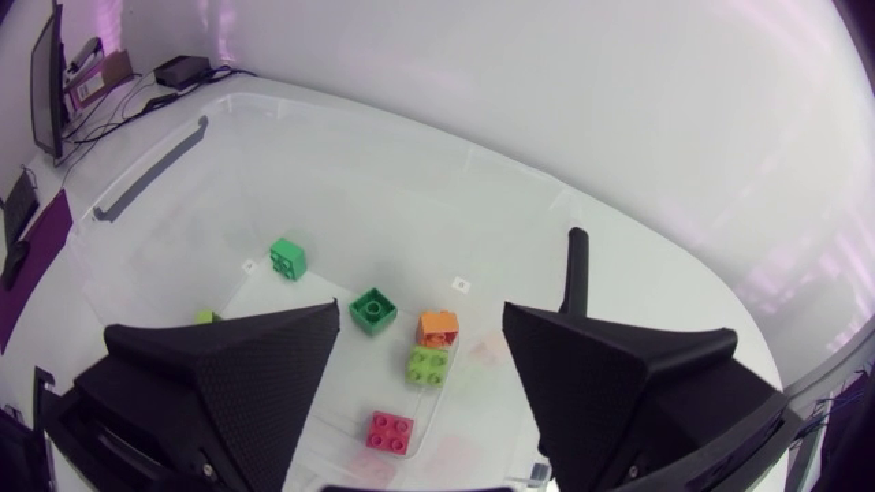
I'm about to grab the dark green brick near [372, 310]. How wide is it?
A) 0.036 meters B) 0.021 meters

A) 0.036 meters

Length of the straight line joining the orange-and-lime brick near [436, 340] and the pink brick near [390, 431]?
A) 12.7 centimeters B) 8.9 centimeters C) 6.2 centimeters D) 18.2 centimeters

B) 8.9 centimeters

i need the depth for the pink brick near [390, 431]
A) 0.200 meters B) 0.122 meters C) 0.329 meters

A) 0.200 meters

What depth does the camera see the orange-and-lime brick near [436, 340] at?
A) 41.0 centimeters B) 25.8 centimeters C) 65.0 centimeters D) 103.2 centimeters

B) 25.8 centimeters

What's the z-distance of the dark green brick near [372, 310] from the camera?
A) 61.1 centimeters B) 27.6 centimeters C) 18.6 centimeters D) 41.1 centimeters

B) 27.6 centimeters

